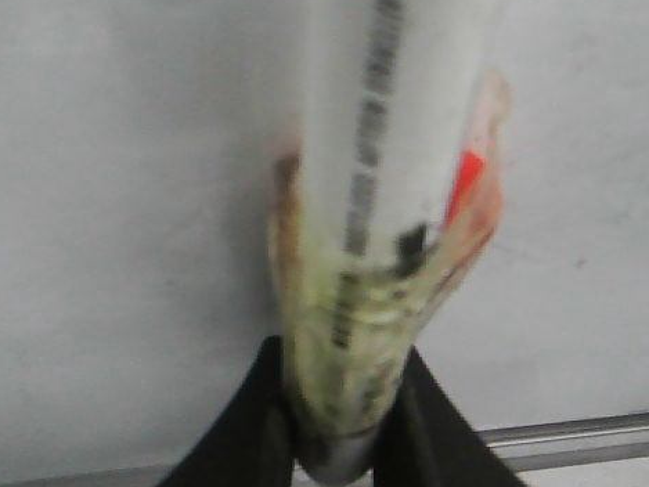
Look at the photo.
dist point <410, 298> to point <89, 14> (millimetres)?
Estimated: 45 millimetres.

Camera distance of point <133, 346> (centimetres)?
Depth: 12 centimetres.

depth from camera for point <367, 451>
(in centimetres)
Approximately 10 centimetres.

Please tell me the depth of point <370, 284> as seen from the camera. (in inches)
3 inches, roughly.

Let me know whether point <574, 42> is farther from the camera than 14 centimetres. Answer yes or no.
no

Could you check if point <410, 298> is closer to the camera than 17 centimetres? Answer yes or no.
yes

